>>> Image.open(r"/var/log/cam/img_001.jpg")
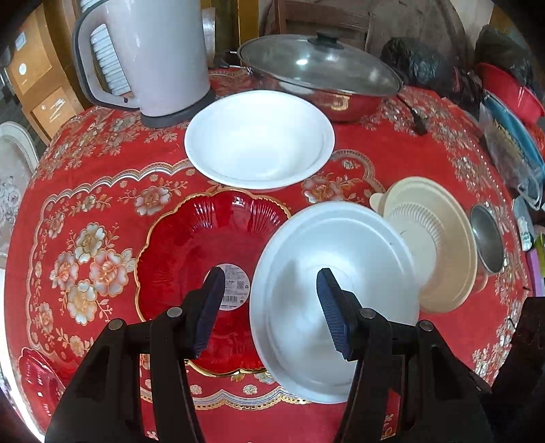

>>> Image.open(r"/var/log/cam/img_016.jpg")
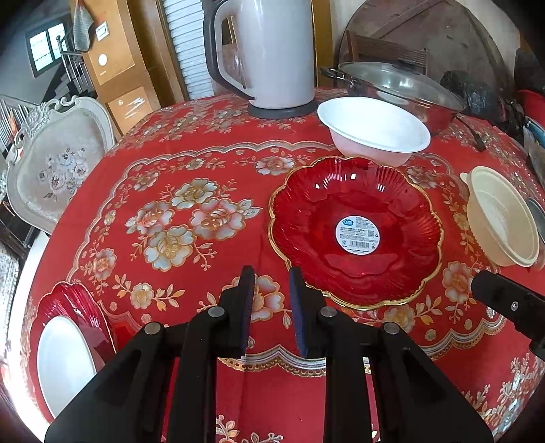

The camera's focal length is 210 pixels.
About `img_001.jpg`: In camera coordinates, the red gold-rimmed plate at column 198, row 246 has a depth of 0.19m.
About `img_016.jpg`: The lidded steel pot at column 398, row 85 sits 0.33m from the camera.
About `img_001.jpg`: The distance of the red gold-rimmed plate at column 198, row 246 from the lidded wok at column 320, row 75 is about 0.36m.
